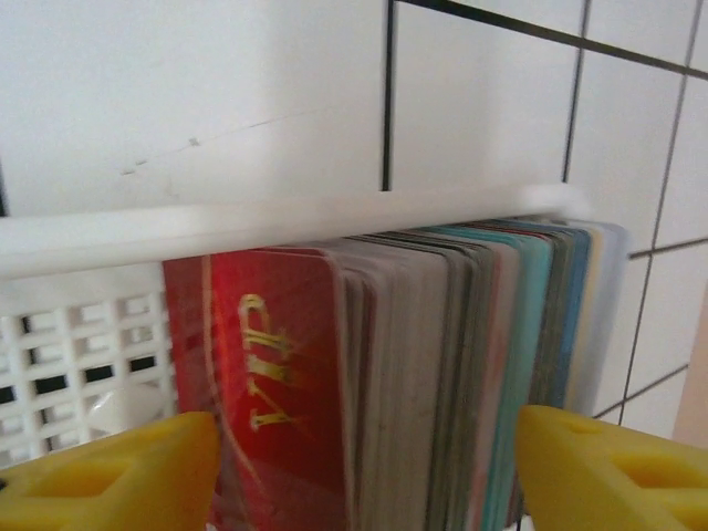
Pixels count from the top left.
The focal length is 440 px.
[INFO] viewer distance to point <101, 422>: 106 millimetres.
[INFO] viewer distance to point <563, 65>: 177 millimetres.
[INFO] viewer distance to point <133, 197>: 102 millimetres.
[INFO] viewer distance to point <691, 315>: 318 millimetres.
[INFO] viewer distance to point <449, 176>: 156 millimetres.
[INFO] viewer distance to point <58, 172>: 93 millimetres.
